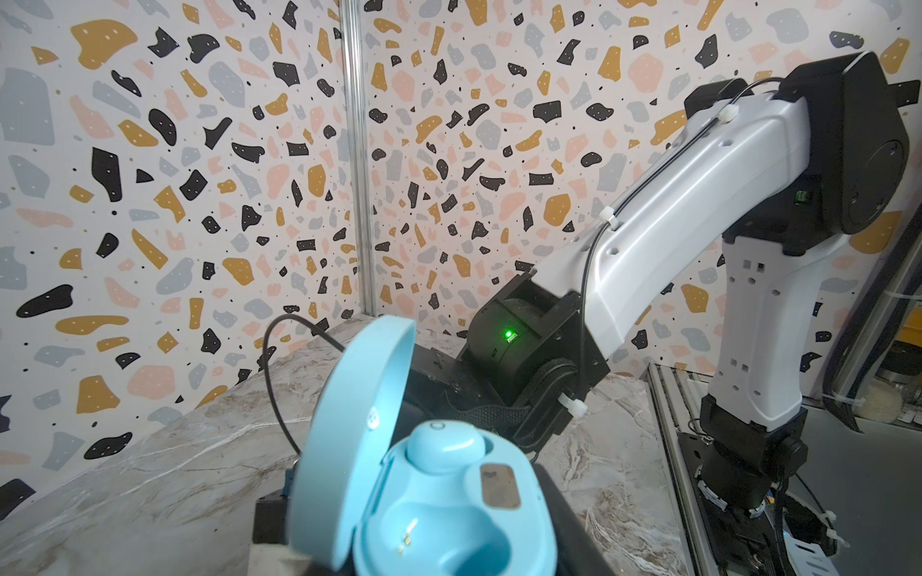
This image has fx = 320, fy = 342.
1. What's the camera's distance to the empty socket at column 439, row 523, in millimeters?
68 mm, roughly.
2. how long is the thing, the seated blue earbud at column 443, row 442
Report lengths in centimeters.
close to 2.1 cm
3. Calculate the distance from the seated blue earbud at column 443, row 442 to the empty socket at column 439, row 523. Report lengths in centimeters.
It comes to 1.7 cm.
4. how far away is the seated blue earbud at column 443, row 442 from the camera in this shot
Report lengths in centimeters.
Its depth is about 8.2 cm.
